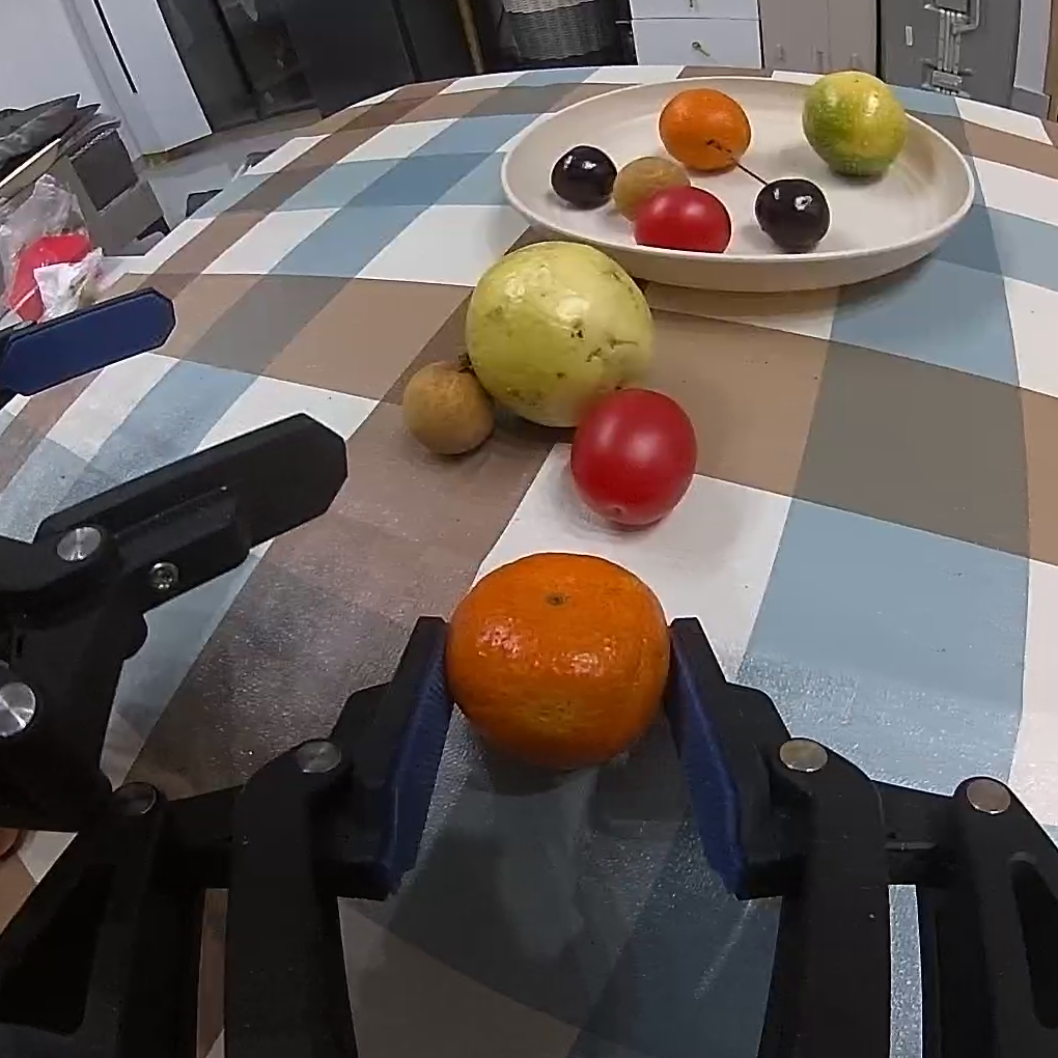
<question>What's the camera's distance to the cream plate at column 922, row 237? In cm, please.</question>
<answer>19.1 cm</answer>
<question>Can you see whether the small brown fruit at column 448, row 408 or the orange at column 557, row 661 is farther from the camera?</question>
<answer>The small brown fruit</answer>
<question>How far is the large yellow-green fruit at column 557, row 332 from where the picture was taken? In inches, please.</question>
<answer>6.5 in</answer>
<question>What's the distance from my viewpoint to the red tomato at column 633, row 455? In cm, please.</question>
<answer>15.9 cm</answer>
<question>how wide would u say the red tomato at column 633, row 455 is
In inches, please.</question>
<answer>1.4 in</answer>
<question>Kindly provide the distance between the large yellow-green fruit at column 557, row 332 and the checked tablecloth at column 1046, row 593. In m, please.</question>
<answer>0.155 m</answer>
